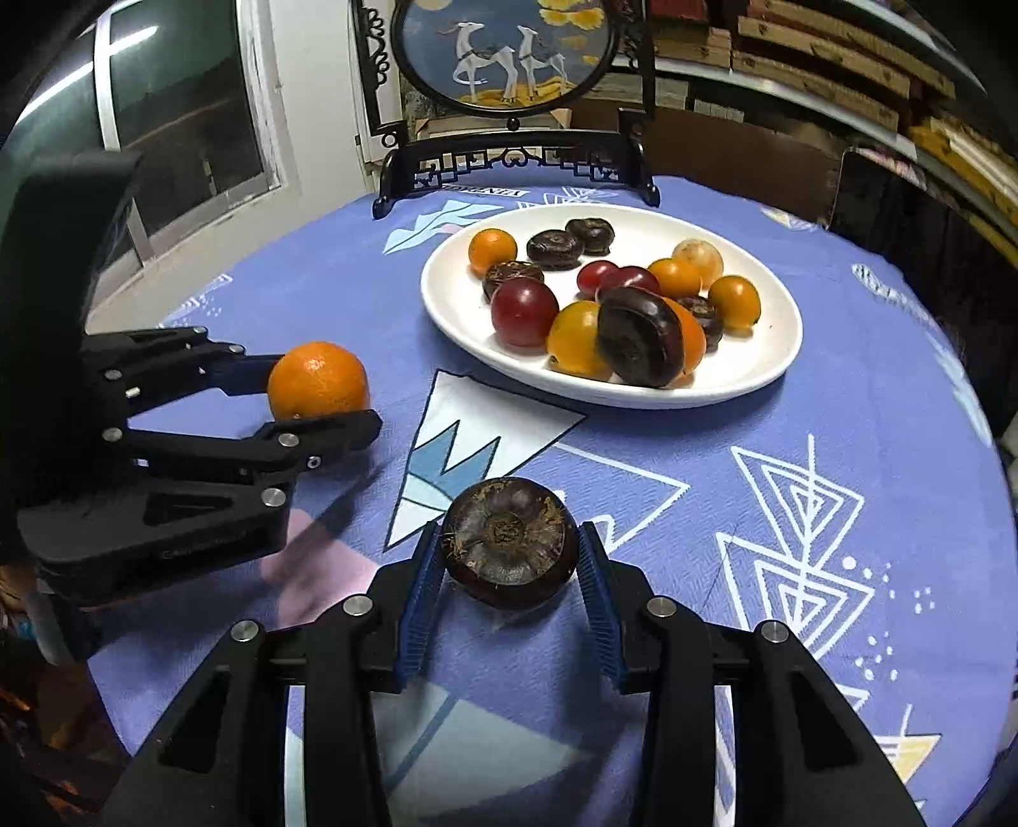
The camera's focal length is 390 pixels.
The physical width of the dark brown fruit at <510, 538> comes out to 0.040m.
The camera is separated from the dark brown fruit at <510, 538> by 0.108m.
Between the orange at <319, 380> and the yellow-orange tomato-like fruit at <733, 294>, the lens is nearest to the orange.
